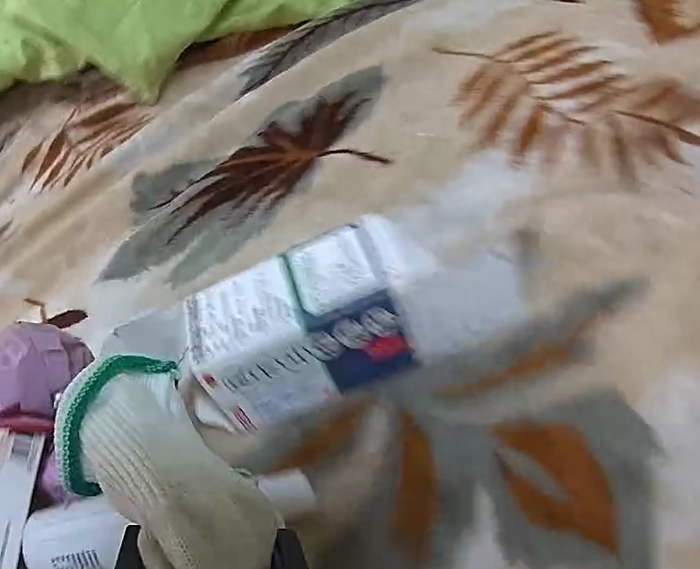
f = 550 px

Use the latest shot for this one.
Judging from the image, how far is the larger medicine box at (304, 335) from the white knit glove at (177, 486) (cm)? ~7.3 cm
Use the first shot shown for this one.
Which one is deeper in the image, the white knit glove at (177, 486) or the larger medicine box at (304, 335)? That would be the larger medicine box.
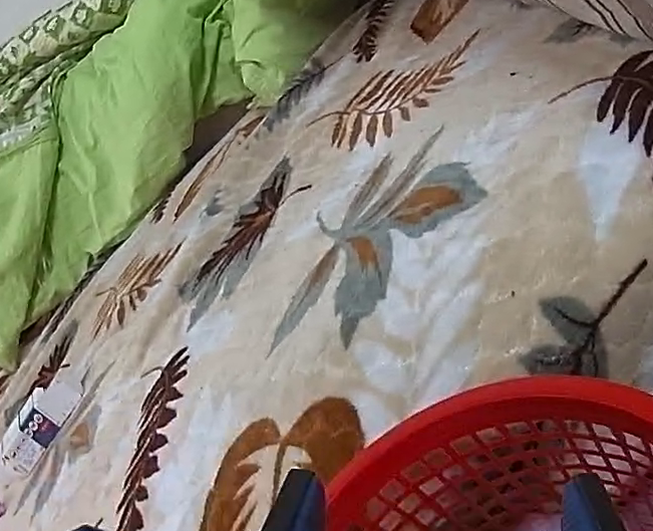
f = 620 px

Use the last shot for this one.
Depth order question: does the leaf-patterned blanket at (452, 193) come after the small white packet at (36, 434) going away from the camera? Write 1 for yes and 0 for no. 0
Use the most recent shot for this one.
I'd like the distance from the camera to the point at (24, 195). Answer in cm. About 82.9 cm from the camera.
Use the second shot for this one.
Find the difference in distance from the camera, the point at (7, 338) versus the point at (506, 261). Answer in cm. 52.0 cm, approximately.
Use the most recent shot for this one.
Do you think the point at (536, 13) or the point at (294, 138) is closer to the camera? That would be the point at (536, 13).
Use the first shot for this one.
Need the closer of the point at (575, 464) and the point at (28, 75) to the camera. The point at (575, 464) is the nearer one.
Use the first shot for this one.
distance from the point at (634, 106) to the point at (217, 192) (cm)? 22.0 cm or so.
